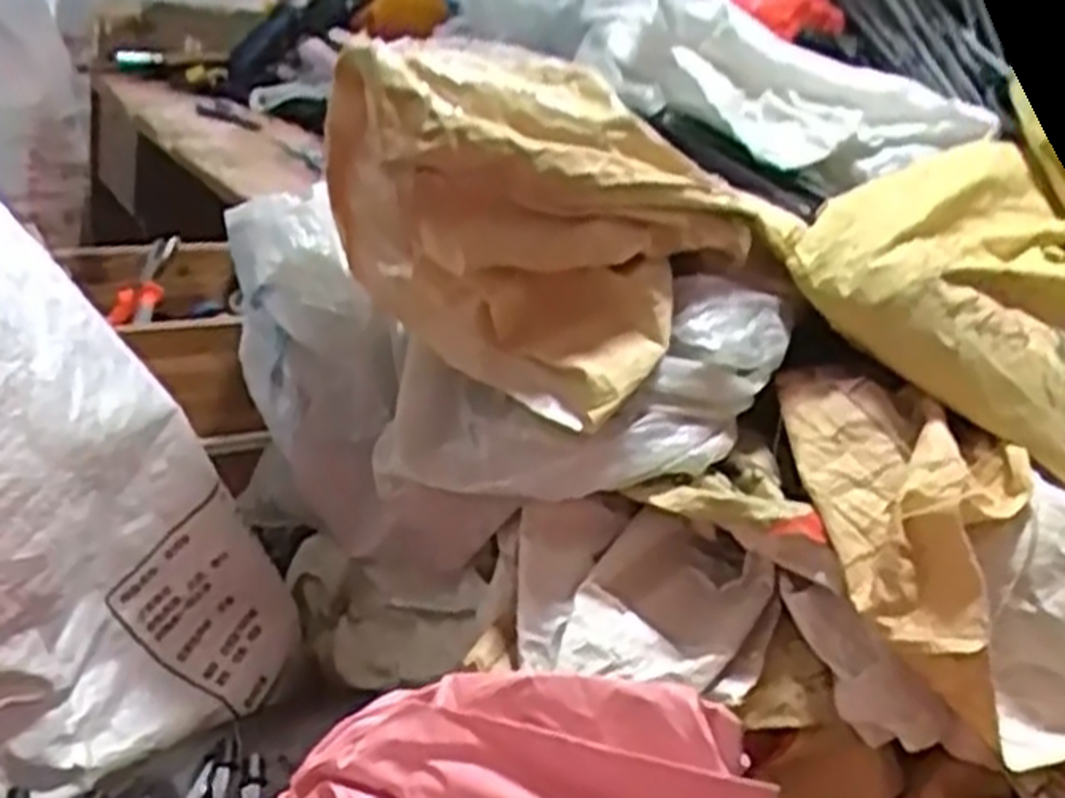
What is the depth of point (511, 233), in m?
0.68
